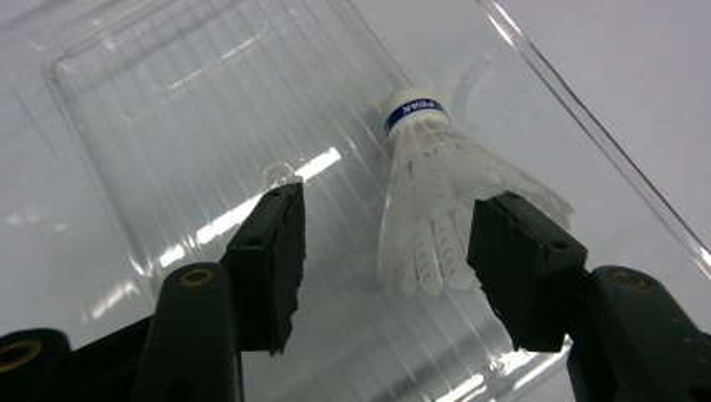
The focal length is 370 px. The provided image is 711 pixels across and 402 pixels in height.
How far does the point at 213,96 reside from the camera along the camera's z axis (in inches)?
7.05

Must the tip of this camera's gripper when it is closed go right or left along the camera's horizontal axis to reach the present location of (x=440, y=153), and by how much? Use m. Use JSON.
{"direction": "right", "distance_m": 0.021}

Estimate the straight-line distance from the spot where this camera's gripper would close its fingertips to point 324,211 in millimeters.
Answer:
55

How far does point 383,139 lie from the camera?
169 millimetres

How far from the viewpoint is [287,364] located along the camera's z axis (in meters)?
0.150

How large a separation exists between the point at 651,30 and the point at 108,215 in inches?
10.68

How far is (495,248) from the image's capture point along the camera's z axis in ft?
0.294

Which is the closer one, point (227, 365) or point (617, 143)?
point (227, 365)

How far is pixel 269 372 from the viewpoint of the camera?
0.150 metres

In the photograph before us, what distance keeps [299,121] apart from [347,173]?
0.035 metres

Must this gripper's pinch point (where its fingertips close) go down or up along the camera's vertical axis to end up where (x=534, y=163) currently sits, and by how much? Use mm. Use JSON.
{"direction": "up", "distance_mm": 24}

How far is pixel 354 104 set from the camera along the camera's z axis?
0.174m

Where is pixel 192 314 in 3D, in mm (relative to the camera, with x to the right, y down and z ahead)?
(-28, 19, 61)

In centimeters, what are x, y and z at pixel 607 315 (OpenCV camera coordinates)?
(4.2, 1.9, 6.0)

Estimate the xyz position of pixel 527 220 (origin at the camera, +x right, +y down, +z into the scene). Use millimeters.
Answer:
(39, 4, 82)

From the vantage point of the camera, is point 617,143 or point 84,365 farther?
point 617,143

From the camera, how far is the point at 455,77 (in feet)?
0.566

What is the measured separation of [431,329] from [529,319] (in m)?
0.080

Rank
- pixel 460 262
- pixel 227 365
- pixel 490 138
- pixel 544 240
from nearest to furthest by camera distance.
pixel 227 365
pixel 544 240
pixel 460 262
pixel 490 138

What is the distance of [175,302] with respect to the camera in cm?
6.4

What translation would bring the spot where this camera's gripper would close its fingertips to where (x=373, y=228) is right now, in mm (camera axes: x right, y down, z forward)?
(-2, 5, 47)

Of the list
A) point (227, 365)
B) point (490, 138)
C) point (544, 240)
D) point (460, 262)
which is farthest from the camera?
point (490, 138)

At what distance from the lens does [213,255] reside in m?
0.162

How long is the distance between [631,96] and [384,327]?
0.153 m

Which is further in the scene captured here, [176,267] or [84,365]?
[176,267]

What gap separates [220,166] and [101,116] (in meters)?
0.069

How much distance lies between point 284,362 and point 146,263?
76 mm
